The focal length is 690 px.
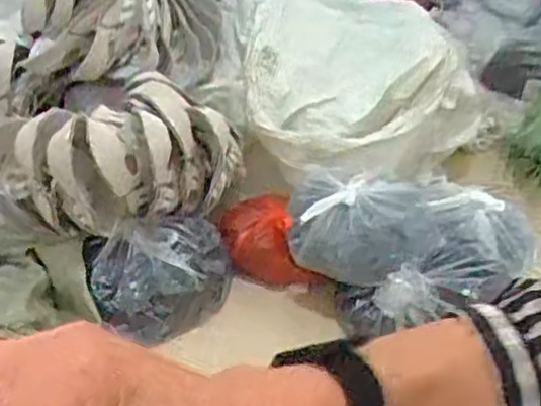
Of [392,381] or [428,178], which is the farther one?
[428,178]

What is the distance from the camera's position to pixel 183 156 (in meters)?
1.068

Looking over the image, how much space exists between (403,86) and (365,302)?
1.199 ft

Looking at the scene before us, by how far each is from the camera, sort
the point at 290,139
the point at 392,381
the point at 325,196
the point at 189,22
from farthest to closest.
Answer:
1. the point at 189,22
2. the point at 290,139
3. the point at 325,196
4. the point at 392,381

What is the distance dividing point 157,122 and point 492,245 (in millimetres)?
558

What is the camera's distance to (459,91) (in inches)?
50.60

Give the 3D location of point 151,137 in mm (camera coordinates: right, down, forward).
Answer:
(-178, -98, 1032)

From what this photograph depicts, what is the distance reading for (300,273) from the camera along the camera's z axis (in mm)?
1115

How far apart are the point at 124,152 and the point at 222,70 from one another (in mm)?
434

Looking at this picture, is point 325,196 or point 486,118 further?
point 486,118

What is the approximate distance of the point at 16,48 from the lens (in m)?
1.221

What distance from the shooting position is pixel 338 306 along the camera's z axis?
111.7 centimetres

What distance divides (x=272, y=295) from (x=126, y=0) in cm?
57.9

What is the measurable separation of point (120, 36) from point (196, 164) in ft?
0.969

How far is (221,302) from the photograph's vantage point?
111.2cm

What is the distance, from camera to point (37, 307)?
0.995 meters

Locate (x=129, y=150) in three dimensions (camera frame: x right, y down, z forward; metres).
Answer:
(-0.207, -0.077, 1.024)

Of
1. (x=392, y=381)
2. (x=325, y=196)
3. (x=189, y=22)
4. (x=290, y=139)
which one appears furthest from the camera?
(x=189, y=22)

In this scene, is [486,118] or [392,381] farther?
[486,118]

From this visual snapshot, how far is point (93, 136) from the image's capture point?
97.8cm

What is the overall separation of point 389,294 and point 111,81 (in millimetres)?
619

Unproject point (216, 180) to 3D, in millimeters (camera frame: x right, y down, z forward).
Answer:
(-90, -37, 1165)

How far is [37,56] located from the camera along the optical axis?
1.187 meters
